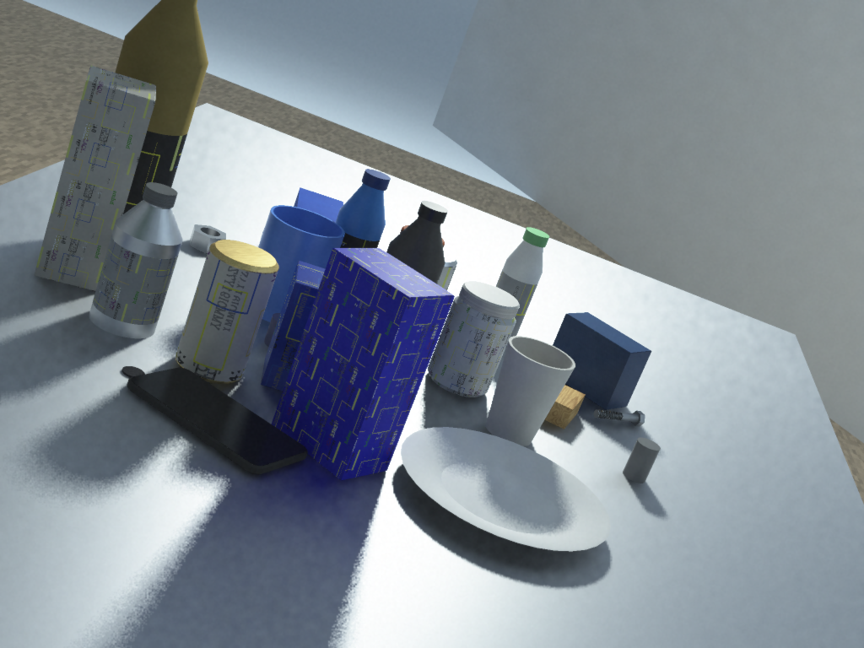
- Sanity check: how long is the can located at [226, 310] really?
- Approximately 0.4 feet.
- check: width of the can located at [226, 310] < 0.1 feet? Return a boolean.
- False
